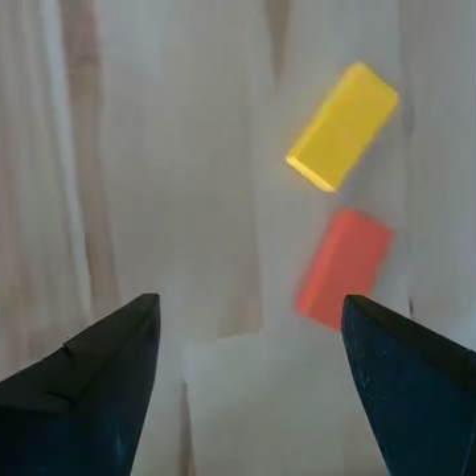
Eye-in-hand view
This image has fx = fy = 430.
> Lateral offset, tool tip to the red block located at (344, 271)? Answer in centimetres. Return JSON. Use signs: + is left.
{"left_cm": -5.6}
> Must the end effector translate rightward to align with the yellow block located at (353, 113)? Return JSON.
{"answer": true}
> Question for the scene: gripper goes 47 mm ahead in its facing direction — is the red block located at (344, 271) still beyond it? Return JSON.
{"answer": true}
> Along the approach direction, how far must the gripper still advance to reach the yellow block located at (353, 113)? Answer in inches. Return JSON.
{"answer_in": 5.0}
